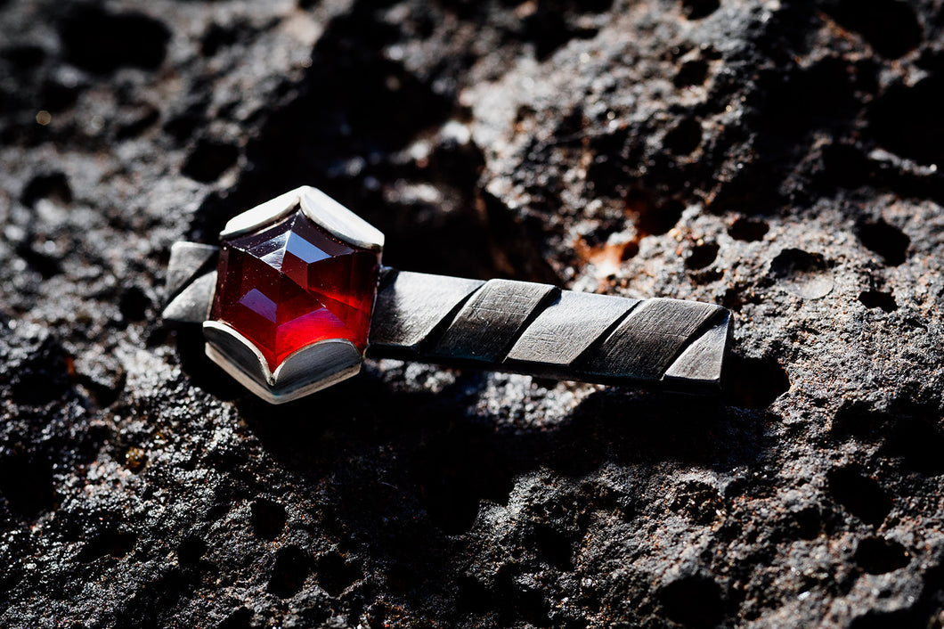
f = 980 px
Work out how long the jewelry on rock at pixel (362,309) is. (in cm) Best guess, 4.4 centimetres.
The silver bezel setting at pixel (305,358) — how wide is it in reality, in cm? Approximately 1.4 centimetres.
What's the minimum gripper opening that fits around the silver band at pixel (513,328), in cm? Around 0.7 centimetres, I'd say.
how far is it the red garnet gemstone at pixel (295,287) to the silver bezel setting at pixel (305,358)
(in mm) About 5 millimetres, straight-line.
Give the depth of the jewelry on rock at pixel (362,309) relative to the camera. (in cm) It's 7.8 centimetres away.
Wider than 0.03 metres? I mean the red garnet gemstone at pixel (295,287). No
